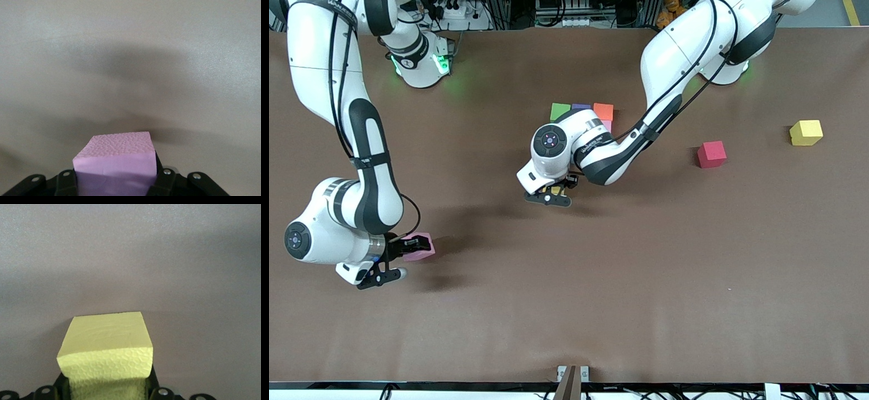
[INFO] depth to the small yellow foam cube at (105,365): 12.9 centimetres
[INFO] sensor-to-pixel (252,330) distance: 19.9 centimetres
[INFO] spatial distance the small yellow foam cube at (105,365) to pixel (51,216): 11.9 centimetres
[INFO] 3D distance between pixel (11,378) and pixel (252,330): 23.3 centimetres
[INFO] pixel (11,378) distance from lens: 19.1 centimetres
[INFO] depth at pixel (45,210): 15.6 centimetres
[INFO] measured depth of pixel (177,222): 16.7 centimetres
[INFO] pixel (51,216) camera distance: 15.7 centimetres
